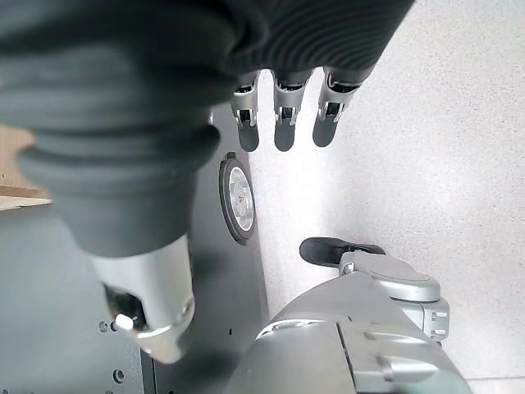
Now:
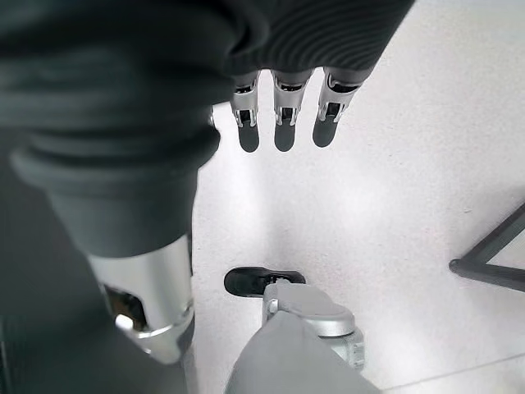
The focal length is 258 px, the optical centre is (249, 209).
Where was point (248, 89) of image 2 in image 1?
on the gripper
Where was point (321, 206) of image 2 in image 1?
[411, 179]
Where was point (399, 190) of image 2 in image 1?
[512, 164]
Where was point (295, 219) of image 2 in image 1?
[379, 193]
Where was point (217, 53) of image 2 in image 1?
on the gripper
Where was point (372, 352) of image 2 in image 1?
[457, 338]
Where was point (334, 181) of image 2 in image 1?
[428, 153]
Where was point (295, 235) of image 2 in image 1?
[378, 210]
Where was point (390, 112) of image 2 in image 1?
[506, 73]
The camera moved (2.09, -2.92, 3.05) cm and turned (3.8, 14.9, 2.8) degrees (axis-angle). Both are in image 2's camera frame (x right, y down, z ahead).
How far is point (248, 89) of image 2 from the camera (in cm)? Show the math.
Same point in image 1: it moves with the camera, so can't triangulate
Depth ≈ 14.1 cm
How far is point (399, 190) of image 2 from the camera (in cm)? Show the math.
Same point in image 1: (512, 164)
Lens distortion: small
With the camera's turn undone = (512, 164) rotated by (-3.8, -14.9, -2.8) degrees = (399, 179)
Shift in y = 179 - 190 = -11 px
Pixels from centre = 179 - 209 = -30 px
Depth = (focal length × move down - pixels from centre × move ahead) / shift = (258 × (-2.92) - (-30) × 3.05) / (-11) = (-753.36 - (-91.5)) / (-11) = -661.86 / (-11) = 60.2 cm
